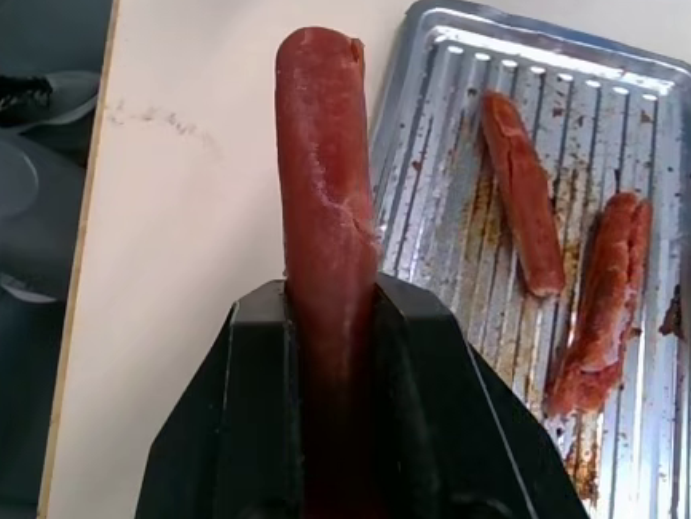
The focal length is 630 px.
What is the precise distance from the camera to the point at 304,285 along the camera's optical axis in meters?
0.08

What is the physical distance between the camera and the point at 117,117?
0.26 meters

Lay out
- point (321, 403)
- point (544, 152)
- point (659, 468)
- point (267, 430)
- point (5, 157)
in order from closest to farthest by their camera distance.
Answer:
point (267, 430) < point (321, 403) < point (659, 468) < point (544, 152) < point (5, 157)

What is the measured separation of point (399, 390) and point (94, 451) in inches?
6.76

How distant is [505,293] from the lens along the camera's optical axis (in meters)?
0.24

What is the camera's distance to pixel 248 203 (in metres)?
0.25

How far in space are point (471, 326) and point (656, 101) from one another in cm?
13.4

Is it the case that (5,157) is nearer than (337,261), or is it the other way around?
(337,261)

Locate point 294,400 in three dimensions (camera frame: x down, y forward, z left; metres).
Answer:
(0.015, 0.066, 0.005)

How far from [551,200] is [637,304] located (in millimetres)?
50

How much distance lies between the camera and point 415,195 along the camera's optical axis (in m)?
0.25

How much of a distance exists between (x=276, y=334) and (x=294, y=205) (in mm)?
20

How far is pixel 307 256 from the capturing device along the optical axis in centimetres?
8.4

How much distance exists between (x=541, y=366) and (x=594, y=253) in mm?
48

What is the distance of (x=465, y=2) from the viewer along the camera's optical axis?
0.924ft

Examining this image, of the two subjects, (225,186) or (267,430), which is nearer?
(267,430)

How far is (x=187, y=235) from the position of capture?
0.803 ft

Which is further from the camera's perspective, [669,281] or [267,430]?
[669,281]

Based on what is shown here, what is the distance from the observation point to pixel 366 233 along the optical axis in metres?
0.09

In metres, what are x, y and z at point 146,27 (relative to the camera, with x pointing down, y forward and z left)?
(-0.106, 0.280, 0.091)

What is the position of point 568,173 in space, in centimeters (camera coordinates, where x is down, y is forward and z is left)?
(-3.5, 26.1, -9.0)

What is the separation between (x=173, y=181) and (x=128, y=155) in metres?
0.02

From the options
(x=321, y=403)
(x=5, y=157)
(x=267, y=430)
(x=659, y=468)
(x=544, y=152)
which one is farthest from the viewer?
(x=5, y=157)
